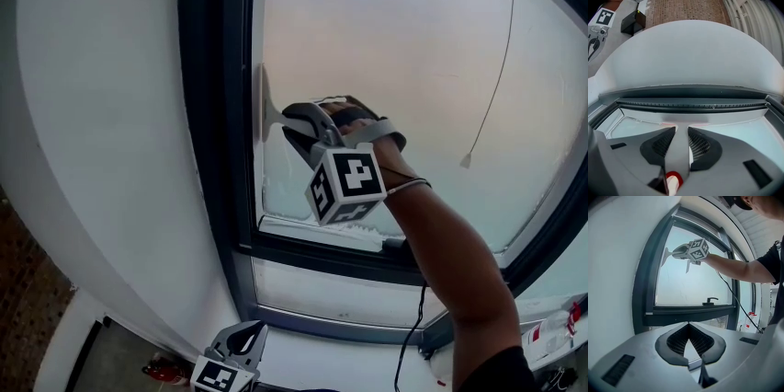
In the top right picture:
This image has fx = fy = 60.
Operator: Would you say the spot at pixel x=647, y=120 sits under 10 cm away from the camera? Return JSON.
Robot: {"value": false}
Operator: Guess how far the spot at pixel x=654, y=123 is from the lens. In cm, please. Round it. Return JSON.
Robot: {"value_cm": 19}
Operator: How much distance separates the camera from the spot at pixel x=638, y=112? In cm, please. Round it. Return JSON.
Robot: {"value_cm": 18}
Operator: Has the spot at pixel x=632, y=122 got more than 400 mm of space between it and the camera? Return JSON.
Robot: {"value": false}
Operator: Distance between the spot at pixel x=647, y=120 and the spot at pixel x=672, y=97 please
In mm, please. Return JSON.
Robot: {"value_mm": 137}
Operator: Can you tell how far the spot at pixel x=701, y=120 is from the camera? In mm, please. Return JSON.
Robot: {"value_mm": 171}
